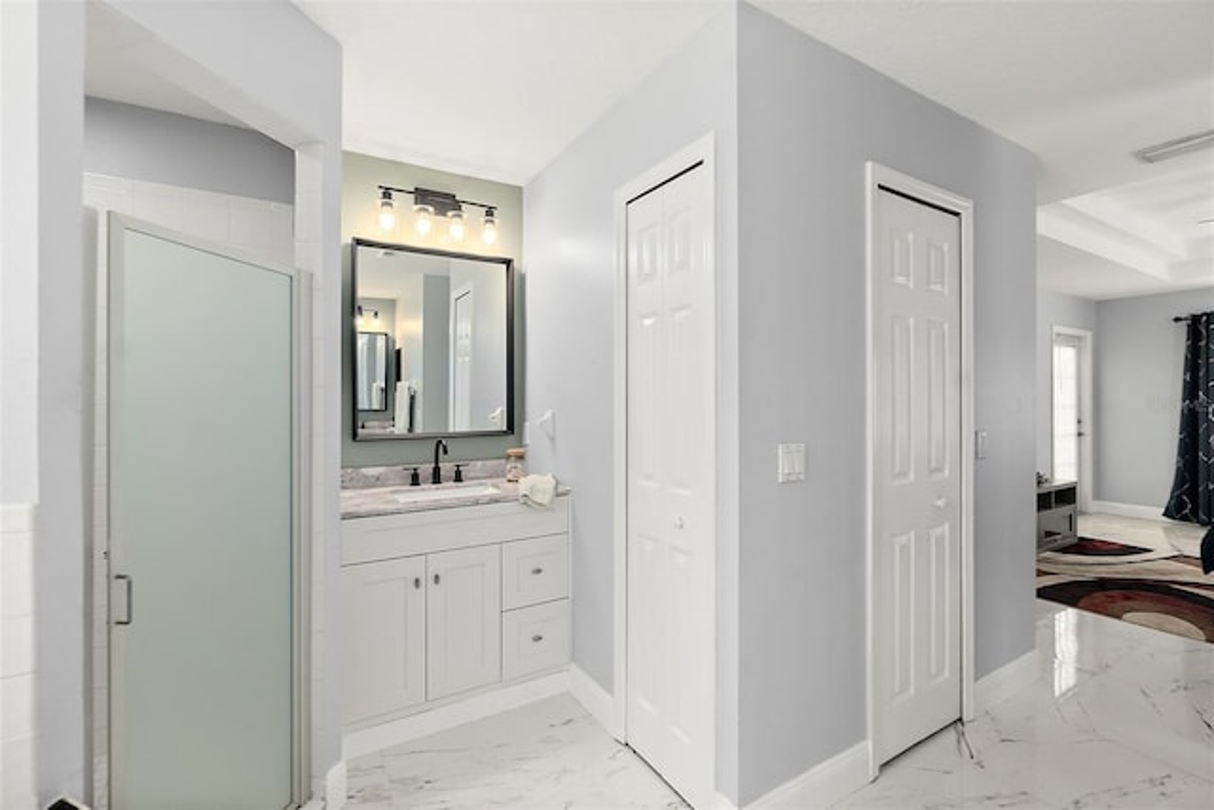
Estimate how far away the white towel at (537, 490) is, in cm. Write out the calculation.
Endpoints: (518, 490), (556, 490)
Actual span ≈ 17.1 cm
Span in pixels = 556 - 518 = 38 px
Focal length ≈ 600 px
Depth = focal length × actual span / span in pixels = 600 × 17.1 / 38 = 270.0 cm
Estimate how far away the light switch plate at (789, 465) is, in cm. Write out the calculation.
Endpoints: (790, 443), (790, 483)
Actual span ≈ 12.6 cm
Span in pixels = 483 - 443 = 40 px
Depth = focal length × actual span / span in pixels = 600 × 12.6 / 40 = 189.0 cm
